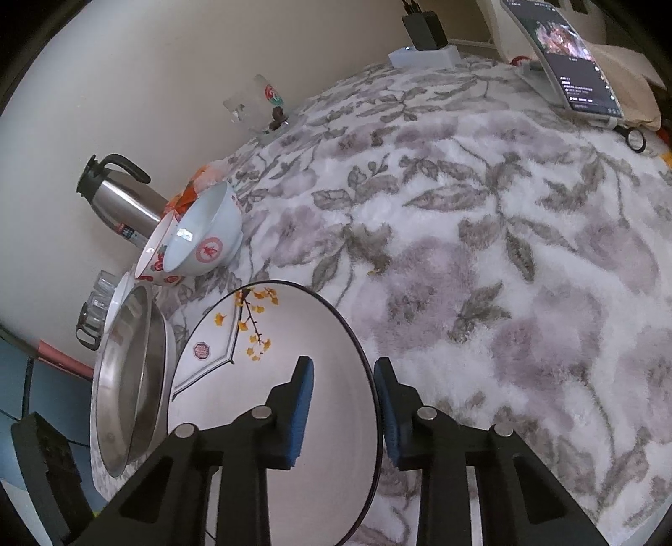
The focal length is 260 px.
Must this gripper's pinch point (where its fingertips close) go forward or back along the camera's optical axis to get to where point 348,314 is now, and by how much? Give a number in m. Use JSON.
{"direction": "forward", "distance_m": 0.024}

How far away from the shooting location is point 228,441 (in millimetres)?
64

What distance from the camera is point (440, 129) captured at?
0.181 meters

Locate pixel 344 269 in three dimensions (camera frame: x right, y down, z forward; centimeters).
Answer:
(0.2, -1.7, 16.9)

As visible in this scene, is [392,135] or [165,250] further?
[165,250]

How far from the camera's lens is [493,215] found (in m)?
0.129

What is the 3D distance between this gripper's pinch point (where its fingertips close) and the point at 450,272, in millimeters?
76

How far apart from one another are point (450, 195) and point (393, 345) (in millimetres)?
104

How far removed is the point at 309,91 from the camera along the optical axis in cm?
42.5

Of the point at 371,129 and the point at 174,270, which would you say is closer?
the point at 174,270

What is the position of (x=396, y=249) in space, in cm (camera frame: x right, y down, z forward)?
(3.4, -2.9, 15.4)

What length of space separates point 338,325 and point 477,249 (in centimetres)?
8.6

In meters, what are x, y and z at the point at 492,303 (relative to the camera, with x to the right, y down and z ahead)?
(0.075, 0.004, 0.113)

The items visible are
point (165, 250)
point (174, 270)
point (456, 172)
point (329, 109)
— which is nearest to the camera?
point (456, 172)

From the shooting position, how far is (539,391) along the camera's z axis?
84 mm

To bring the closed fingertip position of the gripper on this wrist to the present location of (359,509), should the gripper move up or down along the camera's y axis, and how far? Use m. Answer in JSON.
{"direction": "down", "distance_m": 0.054}

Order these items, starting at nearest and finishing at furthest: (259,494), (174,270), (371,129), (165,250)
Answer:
(259,494) → (174,270) → (371,129) → (165,250)

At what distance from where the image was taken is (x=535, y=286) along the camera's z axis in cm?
10.3

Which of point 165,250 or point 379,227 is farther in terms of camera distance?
point 165,250

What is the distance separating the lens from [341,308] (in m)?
0.158

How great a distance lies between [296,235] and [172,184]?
53.9 centimetres

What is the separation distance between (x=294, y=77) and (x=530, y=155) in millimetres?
505

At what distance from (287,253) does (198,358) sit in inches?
4.56

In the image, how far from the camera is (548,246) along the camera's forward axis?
0.104 m

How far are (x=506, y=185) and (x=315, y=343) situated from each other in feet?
0.514

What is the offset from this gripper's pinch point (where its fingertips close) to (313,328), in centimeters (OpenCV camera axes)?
(-1.7, -1.8, 1.4)

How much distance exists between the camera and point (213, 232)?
0.664ft
